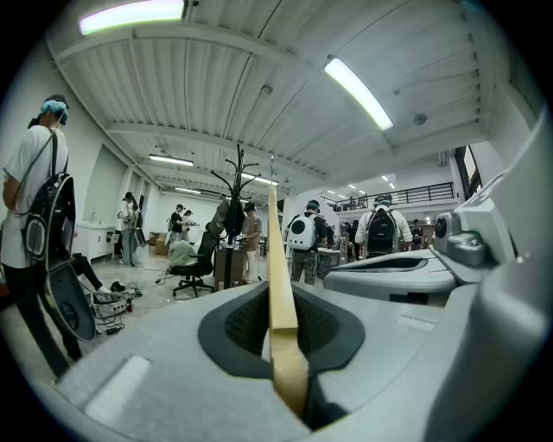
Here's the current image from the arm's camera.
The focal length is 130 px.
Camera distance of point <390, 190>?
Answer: 346.1 cm
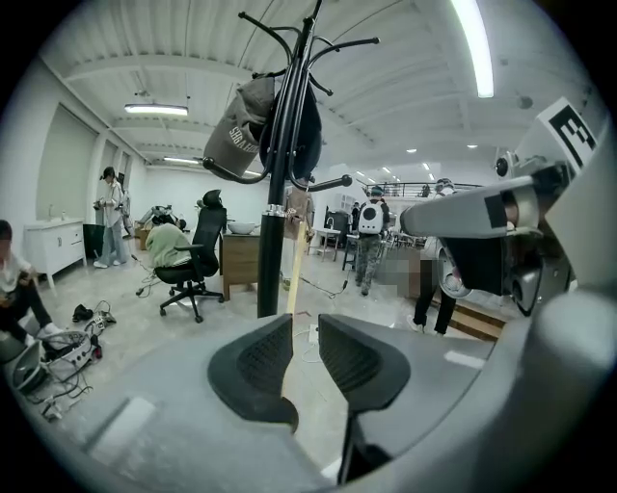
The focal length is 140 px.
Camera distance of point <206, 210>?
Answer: 139.6 cm
